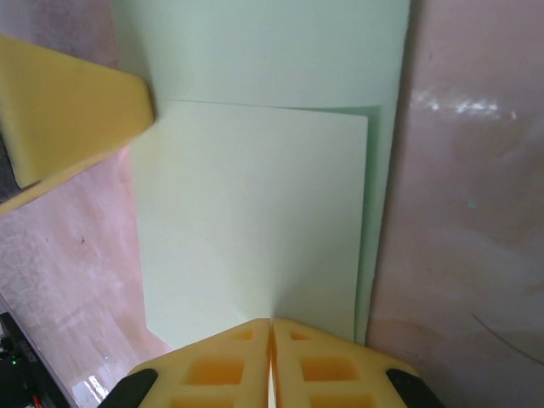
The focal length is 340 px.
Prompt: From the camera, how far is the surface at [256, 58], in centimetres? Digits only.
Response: 7.4

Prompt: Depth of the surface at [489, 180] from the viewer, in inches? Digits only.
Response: 2.0

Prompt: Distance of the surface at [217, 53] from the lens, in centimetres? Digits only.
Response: 8.1

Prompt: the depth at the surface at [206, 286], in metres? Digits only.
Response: 0.110

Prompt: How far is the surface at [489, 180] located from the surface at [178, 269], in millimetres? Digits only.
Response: 99

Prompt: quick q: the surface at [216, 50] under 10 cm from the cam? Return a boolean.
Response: True

